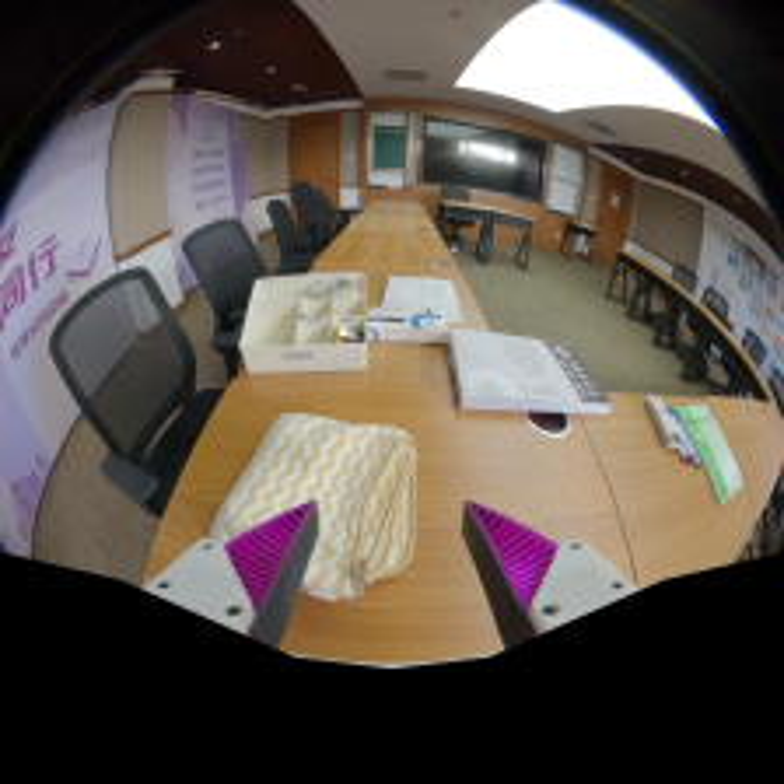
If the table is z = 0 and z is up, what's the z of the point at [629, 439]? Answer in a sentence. Measured up from the table, the point at [629, 439] is at 0 inches.
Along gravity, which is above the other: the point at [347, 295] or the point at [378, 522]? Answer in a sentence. Of the point at [347, 295] and the point at [378, 522], the point at [347, 295] is higher.
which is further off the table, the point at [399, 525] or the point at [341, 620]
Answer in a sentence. The one that's higher is the point at [399, 525].
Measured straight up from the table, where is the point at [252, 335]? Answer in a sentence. Relative to the table, the height of the point at [252, 335] is 2 inches.
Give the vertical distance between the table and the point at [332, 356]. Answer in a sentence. Measured up from the table, the point at [332, 356] is at 1 inch.
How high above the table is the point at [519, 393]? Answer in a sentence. The point at [519, 393] is 1 inch above the table.
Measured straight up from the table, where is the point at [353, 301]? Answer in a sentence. Relative to the table, the height of the point at [353, 301] is 3 inches.
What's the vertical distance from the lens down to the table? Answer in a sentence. The lens's height over the table is 12 inches.
